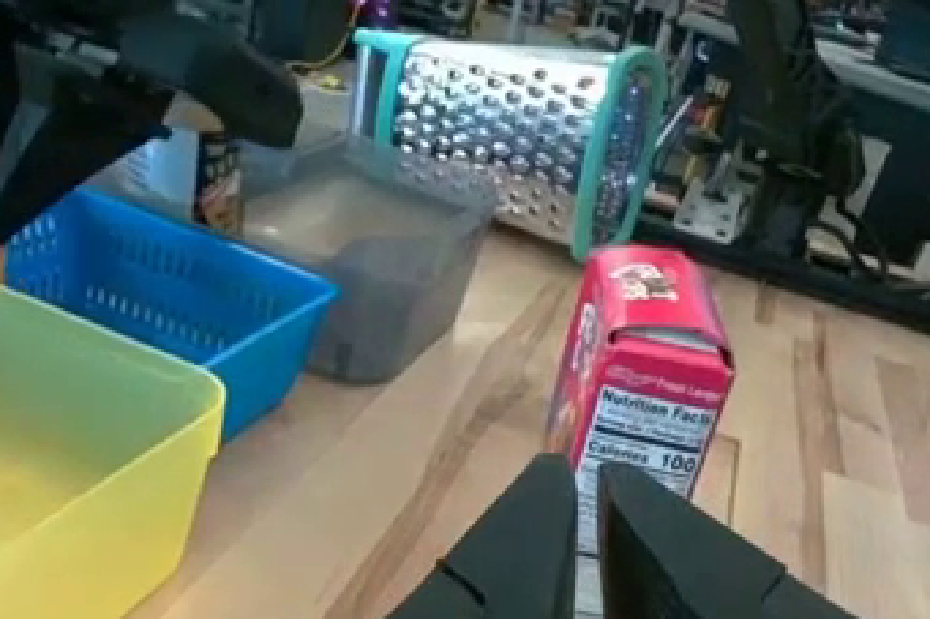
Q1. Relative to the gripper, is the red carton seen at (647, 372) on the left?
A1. no

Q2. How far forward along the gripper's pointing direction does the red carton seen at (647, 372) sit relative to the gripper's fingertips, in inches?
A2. 6.1 inches

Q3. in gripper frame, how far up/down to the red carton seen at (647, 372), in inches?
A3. 1.8 inches down

